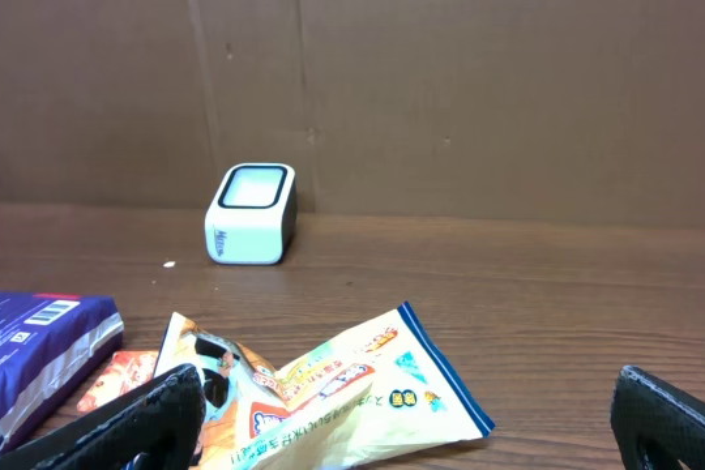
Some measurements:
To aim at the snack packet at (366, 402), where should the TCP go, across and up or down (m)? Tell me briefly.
Move 0.025 m left and 0.137 m down.
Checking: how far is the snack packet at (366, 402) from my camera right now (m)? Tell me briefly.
It's roughly 0.267 m from the lens.
